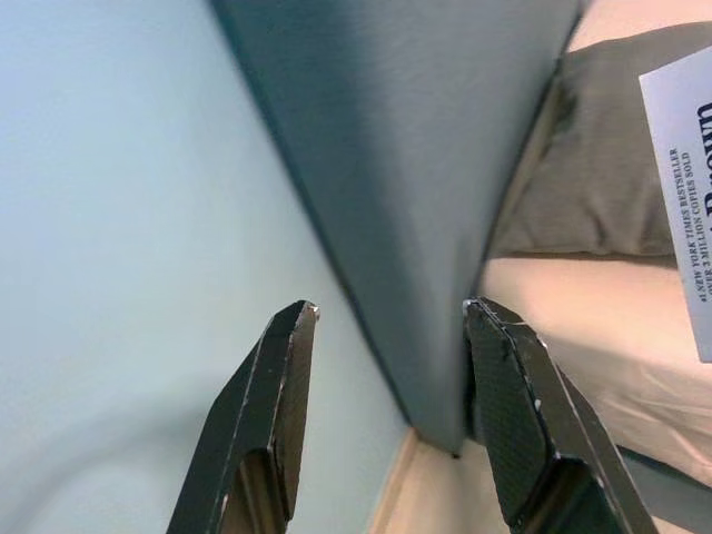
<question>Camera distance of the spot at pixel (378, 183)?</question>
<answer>The spot at pixel (378, 183) sits about 31.2 centimeters away.</answer>
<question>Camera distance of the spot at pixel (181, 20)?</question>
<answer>The spot at pixel (181, 20) sits about 23.7 centimeters away.</answer>
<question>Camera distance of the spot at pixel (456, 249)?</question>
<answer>The spot at pixel (456, 249) sits about 43.9 centimeters away.</answer>
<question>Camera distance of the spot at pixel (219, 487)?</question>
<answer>The spot at pixel (219, 487) sits about 6.3 centimeters away.</answer>
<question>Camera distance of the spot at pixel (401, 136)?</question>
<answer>The spot at pixel (401, 136) sits about 28.8 centimeters away.</answer>
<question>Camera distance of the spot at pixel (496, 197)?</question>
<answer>The spot at pixel (496, 197) sits about 53.3 centimeters away.</answer>
